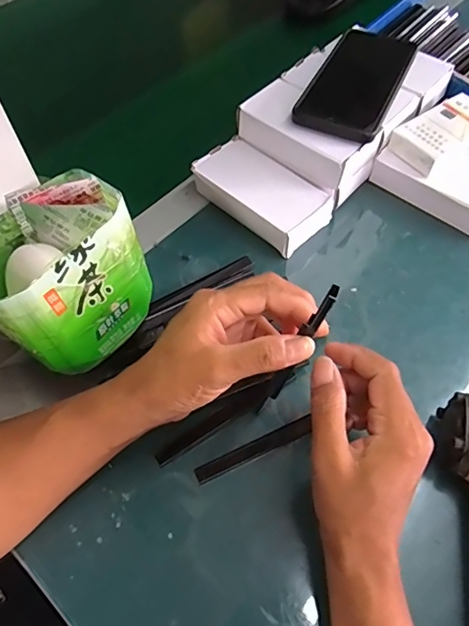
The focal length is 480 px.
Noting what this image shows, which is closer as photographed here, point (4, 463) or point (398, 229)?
point (4, 463)

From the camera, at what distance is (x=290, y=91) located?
1.532 ft

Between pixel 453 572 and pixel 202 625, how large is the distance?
0.161m

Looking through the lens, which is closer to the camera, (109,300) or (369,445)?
(369,445)

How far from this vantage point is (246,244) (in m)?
0.442

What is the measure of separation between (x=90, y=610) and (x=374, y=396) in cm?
21.7

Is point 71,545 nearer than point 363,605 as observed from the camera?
No

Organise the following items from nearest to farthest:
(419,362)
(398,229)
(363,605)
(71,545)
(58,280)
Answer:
(363,605), (58,280), (71,545), (419,362), (398,229)

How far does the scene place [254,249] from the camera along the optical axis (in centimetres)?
43.8

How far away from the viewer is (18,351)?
15.52 inches

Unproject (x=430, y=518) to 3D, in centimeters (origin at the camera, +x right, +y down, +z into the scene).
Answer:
(13.4, 14.0, 32.7)

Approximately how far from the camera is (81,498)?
0.331 metres

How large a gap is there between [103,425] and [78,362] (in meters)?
0.059

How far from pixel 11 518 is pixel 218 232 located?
0.285 meters

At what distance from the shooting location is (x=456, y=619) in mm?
291

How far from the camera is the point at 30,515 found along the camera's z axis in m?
0.296

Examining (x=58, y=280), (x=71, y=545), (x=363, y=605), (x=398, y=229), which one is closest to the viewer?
(x=363, y=605)

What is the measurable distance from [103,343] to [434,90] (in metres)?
0.410

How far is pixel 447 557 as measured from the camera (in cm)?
31.1

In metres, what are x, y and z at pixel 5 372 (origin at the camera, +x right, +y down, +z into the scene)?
(-0.185, 0.048, 0.389)

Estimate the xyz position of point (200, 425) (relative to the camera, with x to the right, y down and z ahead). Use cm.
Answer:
(-2.5, 8.3, 35.3)

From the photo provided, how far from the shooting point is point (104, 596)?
0.299 metres

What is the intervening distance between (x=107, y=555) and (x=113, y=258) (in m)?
0.192
